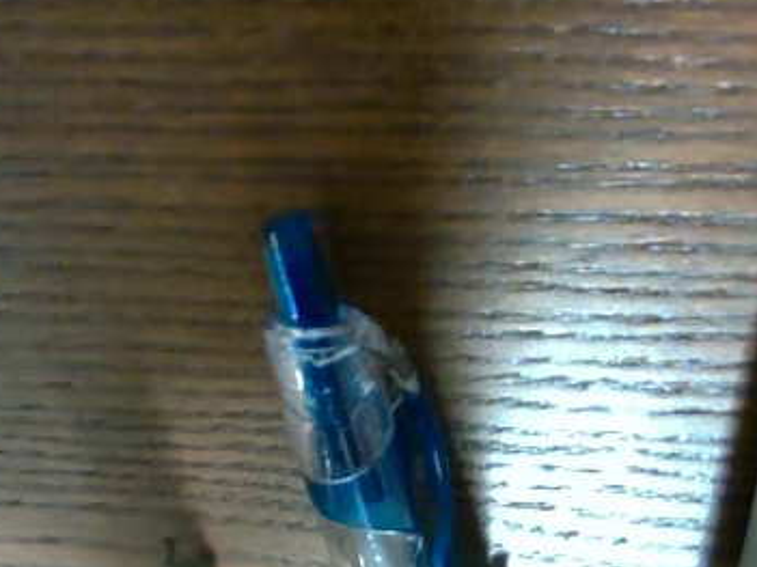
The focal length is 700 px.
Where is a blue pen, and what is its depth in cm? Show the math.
Location: (359, 412)
Edges: (308, 490), (441, 444)
Size in the image = √((441 − 308)² + (490 − 444)²) = 141 px
Actual size ≈ 1.7 cm
Distance from the camera = focal length × actual size ÷ size in the image = 700 × 1.7 ÷ 141 = 8.4 cm
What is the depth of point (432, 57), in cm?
6.6
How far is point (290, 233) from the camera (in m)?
0.072
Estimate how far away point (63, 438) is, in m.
0.087
